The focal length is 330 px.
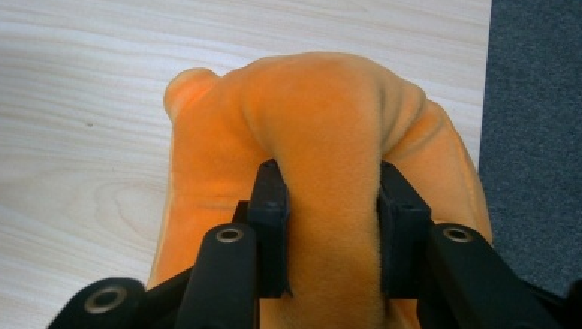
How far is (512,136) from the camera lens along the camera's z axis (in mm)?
813

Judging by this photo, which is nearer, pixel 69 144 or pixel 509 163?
pixel 69 144

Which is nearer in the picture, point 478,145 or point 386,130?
point 386,130

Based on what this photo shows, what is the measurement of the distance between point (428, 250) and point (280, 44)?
19.3 centimetres

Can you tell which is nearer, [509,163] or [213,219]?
[213,219]

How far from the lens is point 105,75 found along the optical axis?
9.00 inches

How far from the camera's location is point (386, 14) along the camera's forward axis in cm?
23.1

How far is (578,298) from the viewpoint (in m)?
0.059

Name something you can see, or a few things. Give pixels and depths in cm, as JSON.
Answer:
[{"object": "orange plush toy", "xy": [316, 108], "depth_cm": 9.1}]

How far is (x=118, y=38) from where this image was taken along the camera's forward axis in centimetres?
23.7

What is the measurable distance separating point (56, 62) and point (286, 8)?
171 mm

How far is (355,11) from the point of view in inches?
9.19

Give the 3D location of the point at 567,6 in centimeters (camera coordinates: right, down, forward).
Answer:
(78.9, -45.0, 90.6)

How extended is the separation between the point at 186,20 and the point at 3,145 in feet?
0.490

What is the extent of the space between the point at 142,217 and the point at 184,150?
8.0cm

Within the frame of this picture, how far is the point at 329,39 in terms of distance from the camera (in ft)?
0.748

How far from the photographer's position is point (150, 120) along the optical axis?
0.217 metres

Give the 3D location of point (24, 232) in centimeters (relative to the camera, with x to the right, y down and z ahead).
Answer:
(-16.3, 4.2, 20.1)
